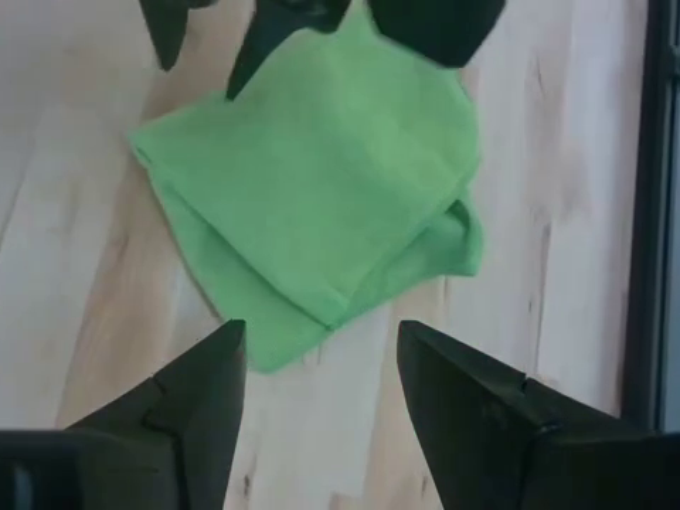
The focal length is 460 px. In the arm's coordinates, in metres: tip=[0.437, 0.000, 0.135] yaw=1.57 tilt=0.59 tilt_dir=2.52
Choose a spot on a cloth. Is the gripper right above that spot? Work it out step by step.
Cloth: pixel (310, 174)
Going straight down, the gripper lands at: (196, 320)
Error right in the image: about 0.065 m
Error up in the image: about 0.085 m
Image right, in the arm's axes = (cos(yaw), sin(yaw)) = (cos(1.57), sin(1.57)) = (0.001, 1.000)
Image up, in the arm's axes = (-sin(yaw), cos(yaw)) = (-1.000, 0.001)
Move = error right * image right + error up * image up = 0.065 * (0.001, 1.000) + 0.085 * (-1.000, 0.001) = (-0.085, 0.065) m
Goal = tip + move = (0.437, 0.000) + (-0.085, 0.065) = (0.352, 0.065) m
Length of the move = sqrt((-0.085)^2 + 0.065^2) = 0.107 m
Lined up (within 0.02 m)? 0.107 >= 0.02, so no
